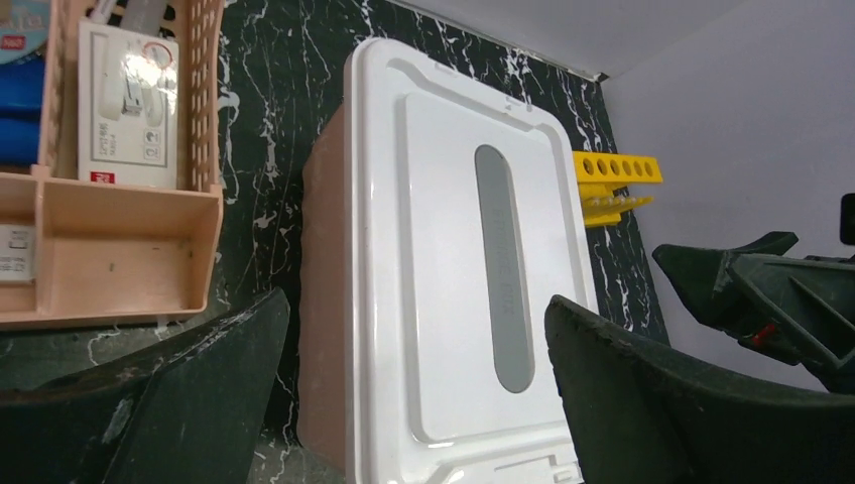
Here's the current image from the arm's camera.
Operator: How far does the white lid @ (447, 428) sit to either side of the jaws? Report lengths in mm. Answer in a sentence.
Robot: The horizontal offset in the image from the tool tip to the white lid @ (447, 428) is 17 mm right.
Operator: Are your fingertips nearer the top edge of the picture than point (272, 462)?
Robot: Yes.
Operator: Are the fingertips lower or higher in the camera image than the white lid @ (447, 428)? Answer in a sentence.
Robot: In the camera image, the fingertips appear higher than the white lid @ (447, 428).
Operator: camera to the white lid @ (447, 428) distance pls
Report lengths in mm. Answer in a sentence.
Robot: From the lens, the white lid @ (447, 428) is about 242 mm away.
